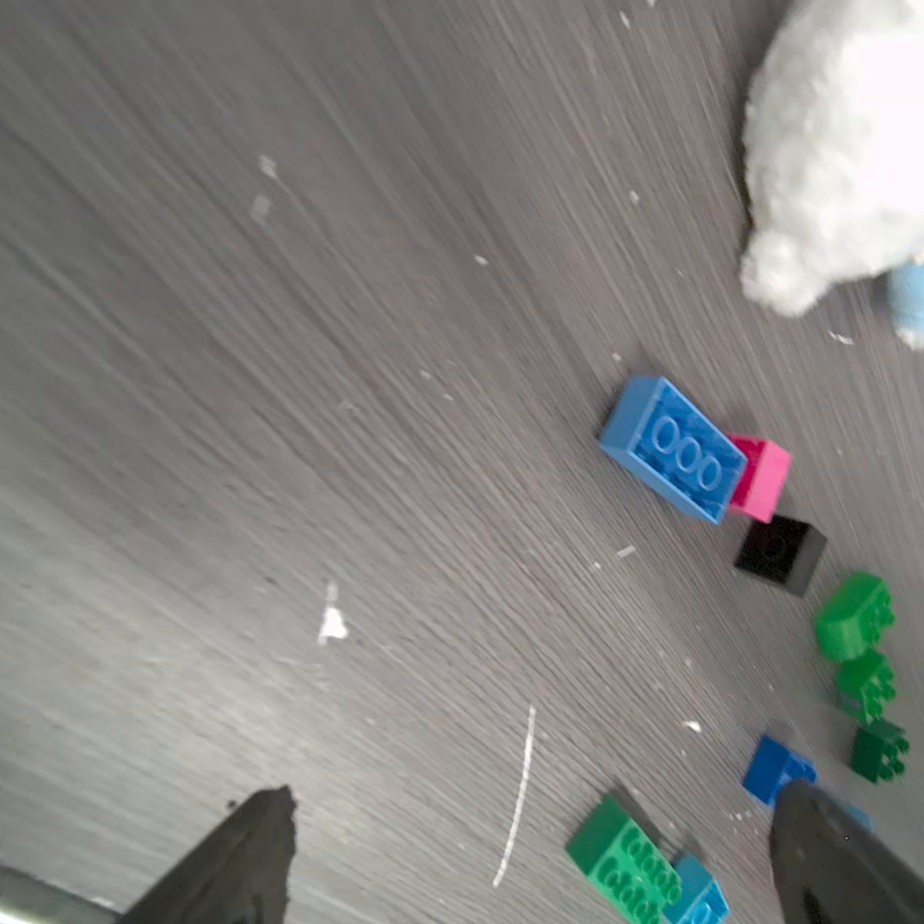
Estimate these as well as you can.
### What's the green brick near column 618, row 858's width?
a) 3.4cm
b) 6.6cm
a) 3.4cm

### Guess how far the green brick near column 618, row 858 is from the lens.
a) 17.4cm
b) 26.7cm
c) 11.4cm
b) 26.7cm

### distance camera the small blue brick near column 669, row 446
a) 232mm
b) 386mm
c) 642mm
a) 232mm

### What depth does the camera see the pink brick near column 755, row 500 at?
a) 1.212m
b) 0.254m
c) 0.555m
b) 0.254m

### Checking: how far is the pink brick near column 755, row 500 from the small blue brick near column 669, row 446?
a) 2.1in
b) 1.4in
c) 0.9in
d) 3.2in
a) 2.1in

